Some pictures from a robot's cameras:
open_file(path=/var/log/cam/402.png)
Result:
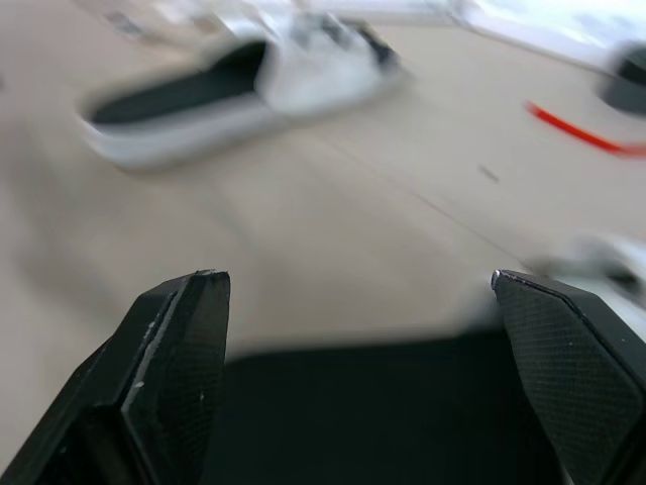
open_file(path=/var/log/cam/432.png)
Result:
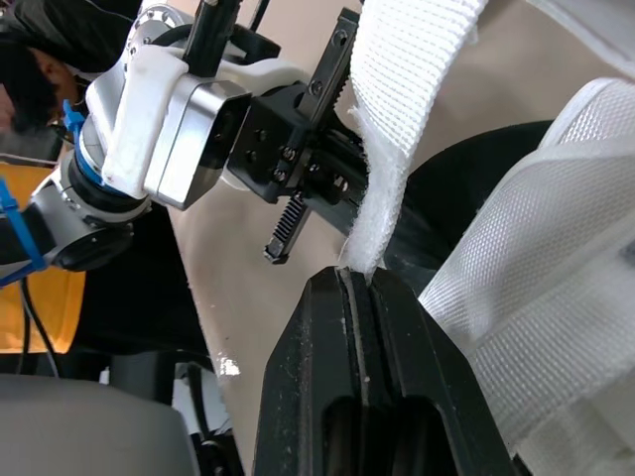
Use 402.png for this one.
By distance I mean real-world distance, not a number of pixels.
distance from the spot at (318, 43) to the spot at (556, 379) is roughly 290 mm
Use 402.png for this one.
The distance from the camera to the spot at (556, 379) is 75 mm.
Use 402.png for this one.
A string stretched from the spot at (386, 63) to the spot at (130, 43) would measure 283 mm.
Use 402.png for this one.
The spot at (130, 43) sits 423 mm from the camera.
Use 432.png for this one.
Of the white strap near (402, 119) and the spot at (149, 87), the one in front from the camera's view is the white strap near (402, 119).
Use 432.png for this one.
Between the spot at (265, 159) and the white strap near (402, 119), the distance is 95 mm.
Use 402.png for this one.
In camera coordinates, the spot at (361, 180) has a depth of 281 mm.
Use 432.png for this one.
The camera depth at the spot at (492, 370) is 78 mm.
